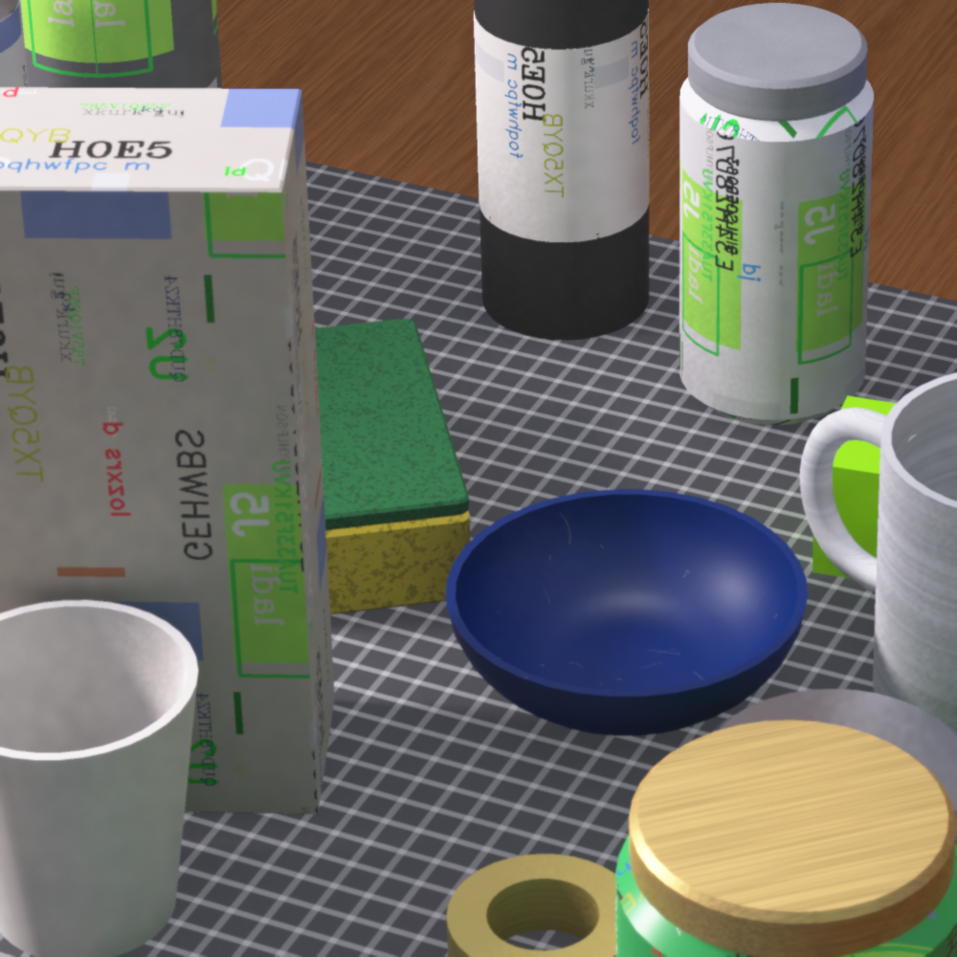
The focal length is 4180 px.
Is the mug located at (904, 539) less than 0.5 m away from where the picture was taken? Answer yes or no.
No.

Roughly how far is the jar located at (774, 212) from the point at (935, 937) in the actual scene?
0.41 m.

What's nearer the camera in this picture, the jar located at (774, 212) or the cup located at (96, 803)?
The cup.

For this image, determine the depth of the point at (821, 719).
1.23 m.

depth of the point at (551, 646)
1.31 m.

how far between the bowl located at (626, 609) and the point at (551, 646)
0.03 m.

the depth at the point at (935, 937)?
1.01 m.

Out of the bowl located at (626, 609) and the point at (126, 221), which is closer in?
The point at (126, 221).

